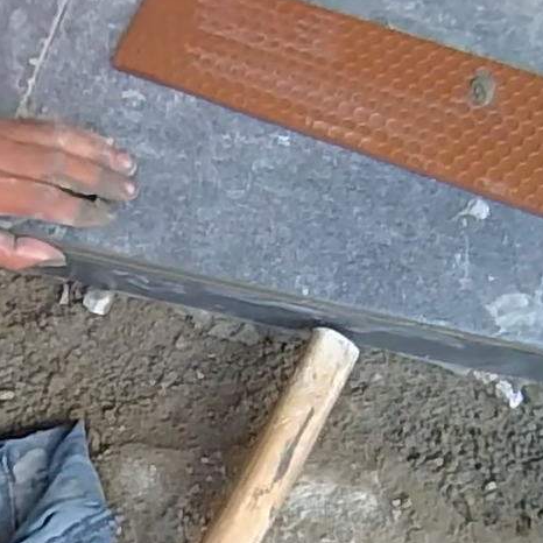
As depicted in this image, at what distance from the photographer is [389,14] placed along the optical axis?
447 mm

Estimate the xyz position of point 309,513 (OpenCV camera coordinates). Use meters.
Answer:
(0.026, 0.155, 0.458)

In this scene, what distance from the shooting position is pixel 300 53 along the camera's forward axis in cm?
43.4

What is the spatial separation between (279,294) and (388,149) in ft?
0.37

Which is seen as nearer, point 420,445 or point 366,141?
point 366,141

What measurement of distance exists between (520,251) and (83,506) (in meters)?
0.31

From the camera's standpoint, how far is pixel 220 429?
0.48 meters

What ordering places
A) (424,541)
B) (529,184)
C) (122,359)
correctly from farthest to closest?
(122,359) > (424,541) > (529,184)

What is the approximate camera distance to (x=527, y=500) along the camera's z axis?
0.47 m

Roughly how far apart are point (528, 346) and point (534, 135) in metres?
0.13

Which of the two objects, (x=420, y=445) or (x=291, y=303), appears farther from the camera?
(x=420, y=445)

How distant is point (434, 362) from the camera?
0.50 metres

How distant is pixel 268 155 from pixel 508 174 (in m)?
0.15

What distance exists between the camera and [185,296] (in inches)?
18.58

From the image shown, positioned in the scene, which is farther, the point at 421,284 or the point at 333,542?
the point at 333,542

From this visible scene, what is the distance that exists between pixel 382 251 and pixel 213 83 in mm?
153

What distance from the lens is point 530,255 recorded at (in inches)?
15.89

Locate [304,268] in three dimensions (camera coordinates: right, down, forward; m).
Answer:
(0.020, -0.002, 0.412)

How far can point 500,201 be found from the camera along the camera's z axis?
407 millimetres

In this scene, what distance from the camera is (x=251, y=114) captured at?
0.43 metres

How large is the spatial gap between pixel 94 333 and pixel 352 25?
0.29m

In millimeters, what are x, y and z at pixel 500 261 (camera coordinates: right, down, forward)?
(138, -6, 404)

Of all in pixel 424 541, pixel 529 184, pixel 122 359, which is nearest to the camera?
pixel 529 184
